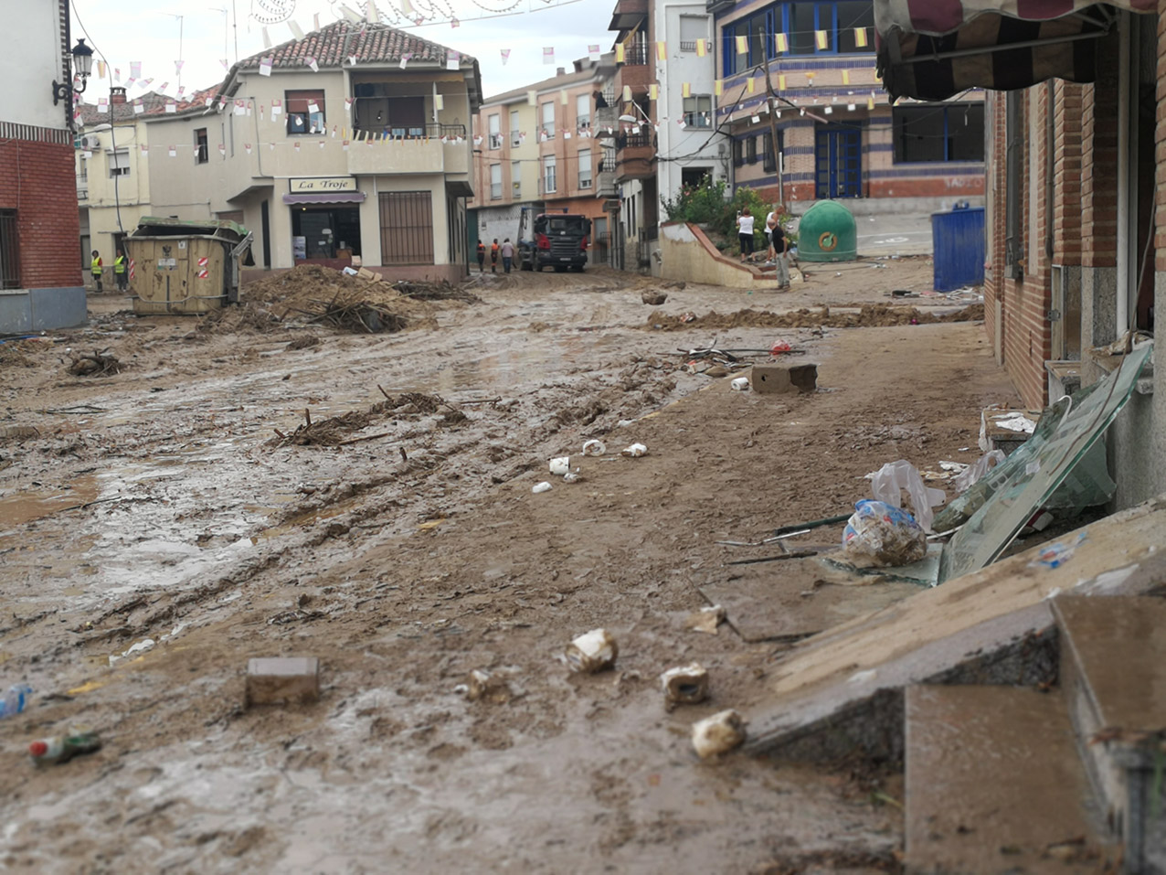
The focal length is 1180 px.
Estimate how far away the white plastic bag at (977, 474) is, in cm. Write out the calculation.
Endpoints: (955, 488), (1002, 450)
Real span ≈ 34.9 cm
Span in pixels = √((1002 - 955)² + (488 - 450)²) = 60 px
Depth = focal length × real span / span in pixels = 1180 × 34.9 / 60 = 686.4 cm
